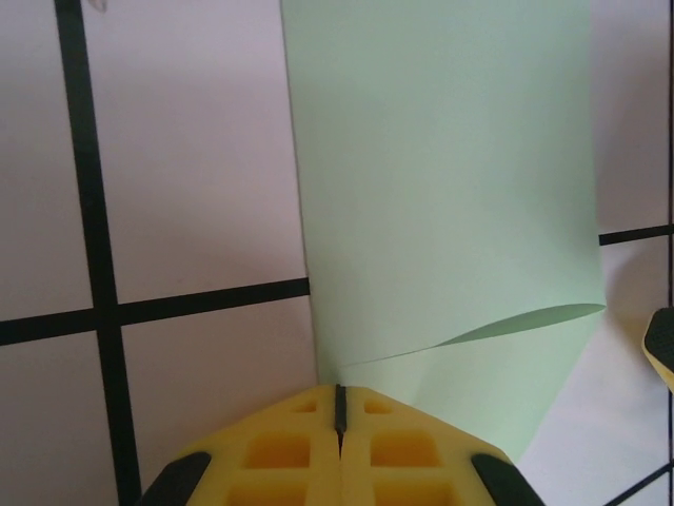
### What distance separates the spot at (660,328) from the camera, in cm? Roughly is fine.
13 cm

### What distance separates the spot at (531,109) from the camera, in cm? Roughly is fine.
12 cm

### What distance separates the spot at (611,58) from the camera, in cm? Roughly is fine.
14 cm

